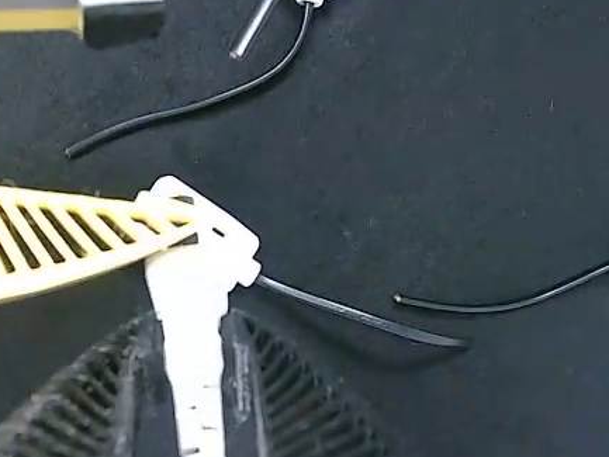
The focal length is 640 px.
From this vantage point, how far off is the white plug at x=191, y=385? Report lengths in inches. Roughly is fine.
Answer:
5 in
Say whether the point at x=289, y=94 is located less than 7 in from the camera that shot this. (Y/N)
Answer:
N
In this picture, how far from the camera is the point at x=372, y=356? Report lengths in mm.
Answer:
295 mm
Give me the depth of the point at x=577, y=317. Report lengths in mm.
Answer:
330 mm
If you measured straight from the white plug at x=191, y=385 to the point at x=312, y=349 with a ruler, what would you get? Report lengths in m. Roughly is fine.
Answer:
0.17 m
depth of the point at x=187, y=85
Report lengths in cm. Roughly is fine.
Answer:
27 cm
